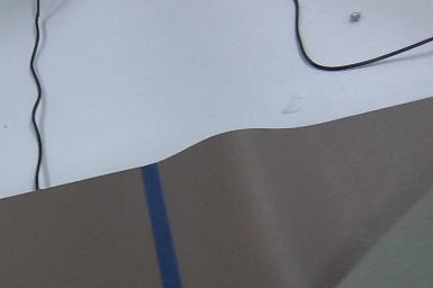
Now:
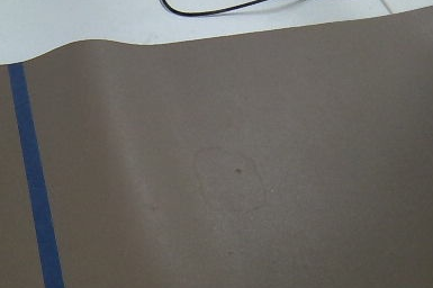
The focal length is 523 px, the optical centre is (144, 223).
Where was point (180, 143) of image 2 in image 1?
[354, 254]
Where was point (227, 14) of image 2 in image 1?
[383, 62]
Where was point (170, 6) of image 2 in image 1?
[313, 61]
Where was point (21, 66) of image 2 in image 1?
[156, 168]
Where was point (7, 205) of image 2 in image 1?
out of view
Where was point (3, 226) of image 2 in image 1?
out of view
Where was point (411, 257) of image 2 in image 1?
out of view
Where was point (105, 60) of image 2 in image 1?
[250, 152]
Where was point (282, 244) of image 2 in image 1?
out of view
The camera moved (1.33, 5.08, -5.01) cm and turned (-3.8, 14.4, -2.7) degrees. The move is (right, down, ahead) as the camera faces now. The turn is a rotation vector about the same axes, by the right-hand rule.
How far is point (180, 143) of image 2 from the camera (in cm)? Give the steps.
Same point in image 1: (354, 254)
Lens distortion: small
With the camera's turn undone = (354, 254) rotated by (3.8, -14.4, 2.7) degrees = (212, 224)
Shift in y = 224 - 143 = 81 px
Pixels from centre = 224 - 223 = 1 px
Depth = (focal length * move down - pixels from centre * move ahead) / shift = (523 * 5.08 - 1 * (-5.01)) / 81 = (2656.84 - (-5.01)) / 81 = 2661.85 / 81 = 32.9 cm
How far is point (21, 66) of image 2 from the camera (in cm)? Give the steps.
Same point in image 1: (156, 168)
Lens distortion: small
With the camera's turn undone = (156, 168) rotated by (3.8, -14.4, 2.7) degrees = (25, 128)
Shift in y = 128 - 66 = 62 px
Pixels from centre = 128 - 223 = -95 px
Depth = (focal length * move down - pixels from centre * move ahead) / shift = (523 * 5.08 - (-95) * (-5.01)) / 62 = (2656.84 - 475.95) / 62 = 2180.89 / 62 = 35.2 cm
